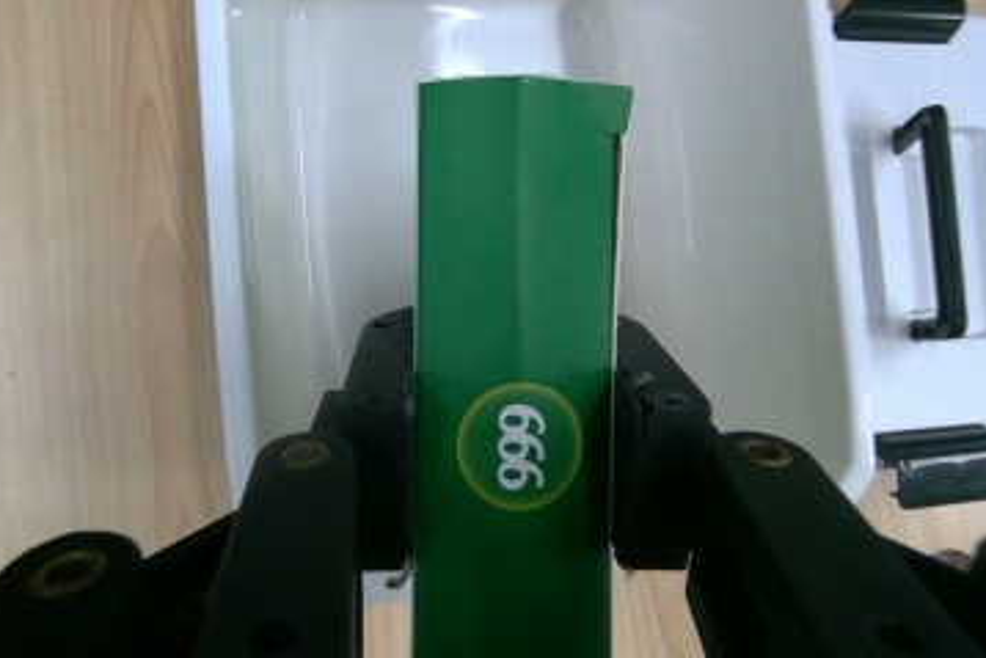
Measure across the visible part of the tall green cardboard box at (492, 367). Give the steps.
Actual size ≈ 2.7 cm
Opposite edges: (416, 366), (609, 369)
Size in pixels = √((609 − 416)² + (369 − 366)²) = 193 px
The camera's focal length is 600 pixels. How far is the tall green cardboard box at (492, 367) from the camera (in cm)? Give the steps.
Depth = focal length × actual size ÷ size in pixels = 600 × 2.7 ÷ 193 = 8.4 cm
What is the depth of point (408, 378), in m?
0.085
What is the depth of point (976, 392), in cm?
30.4
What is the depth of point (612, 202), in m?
0.082
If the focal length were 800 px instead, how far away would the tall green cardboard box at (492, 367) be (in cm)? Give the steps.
Depth = focal length × actual size ÷ size in pixels = 800 × 2.7 ÷ 193 = 11.2 cm
